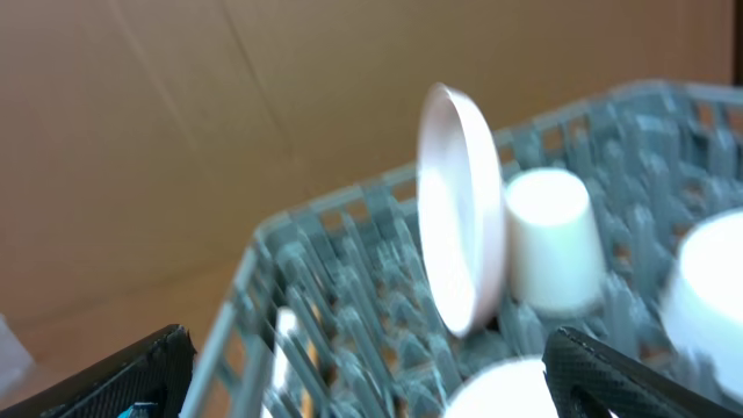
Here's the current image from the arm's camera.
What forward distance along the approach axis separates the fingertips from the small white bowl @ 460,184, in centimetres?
23 cm
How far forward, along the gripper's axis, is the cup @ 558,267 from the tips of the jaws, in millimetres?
151 mm
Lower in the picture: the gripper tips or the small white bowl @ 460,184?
the gripper tips
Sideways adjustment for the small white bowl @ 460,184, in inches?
3 in to the right
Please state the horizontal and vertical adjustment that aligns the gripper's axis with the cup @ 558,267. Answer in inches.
5 in to the right, 3 in down
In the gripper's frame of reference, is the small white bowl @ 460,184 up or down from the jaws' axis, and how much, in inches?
2 in down
